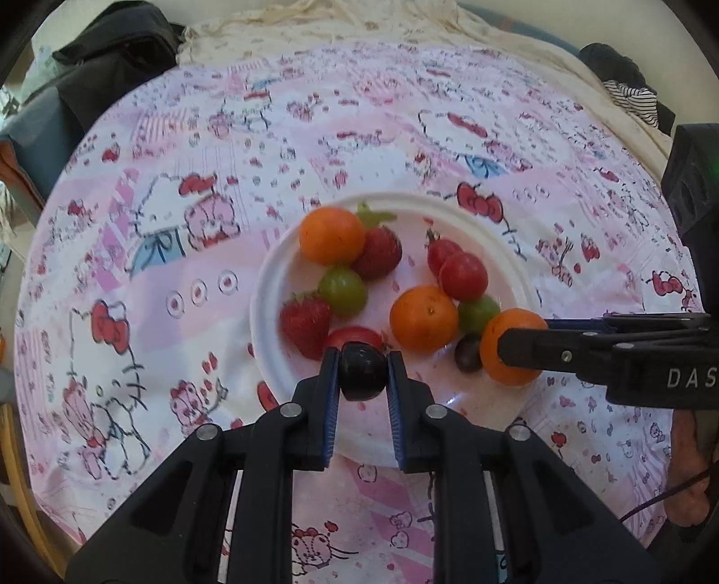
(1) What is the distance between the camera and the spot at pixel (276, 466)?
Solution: 2.1 inches.
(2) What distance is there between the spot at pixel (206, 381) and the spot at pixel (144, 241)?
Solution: 4.9 inches.
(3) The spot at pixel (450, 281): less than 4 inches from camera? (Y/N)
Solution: N.
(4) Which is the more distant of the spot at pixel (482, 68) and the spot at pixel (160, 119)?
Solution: The spot at pixel (482, 68).
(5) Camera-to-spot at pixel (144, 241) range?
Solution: 6.7 inches.
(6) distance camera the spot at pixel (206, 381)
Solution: 6.0 inches.
